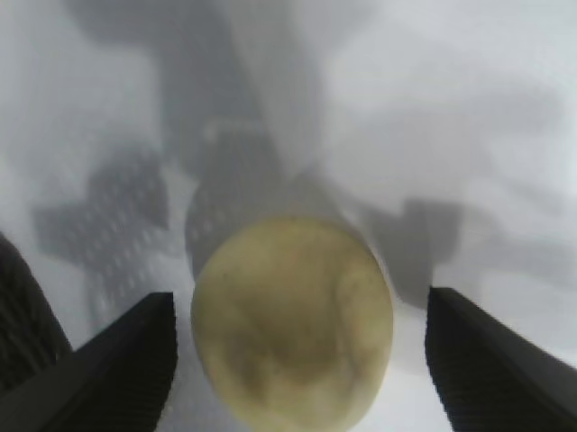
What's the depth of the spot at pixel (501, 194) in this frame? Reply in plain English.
From the lens, the spot at pixel (501, 194) is about 13.5 cm away.
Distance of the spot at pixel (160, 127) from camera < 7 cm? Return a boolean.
False
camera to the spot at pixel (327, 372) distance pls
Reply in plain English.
The distance from the camera to the spot at pixel (327, 372) comes out to 12.1 cm.
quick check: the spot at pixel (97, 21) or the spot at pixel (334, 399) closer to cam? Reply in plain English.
Of the spot at pixel (97, 21) and the spot at pixel (334, 399), nearest the camera position is the spot at pixel (334, 399).
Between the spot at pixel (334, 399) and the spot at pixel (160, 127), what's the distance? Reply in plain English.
Going straight from the spot at pixel (334, 399) to the spot at pixel (160, 127) covers 10.7 cm.
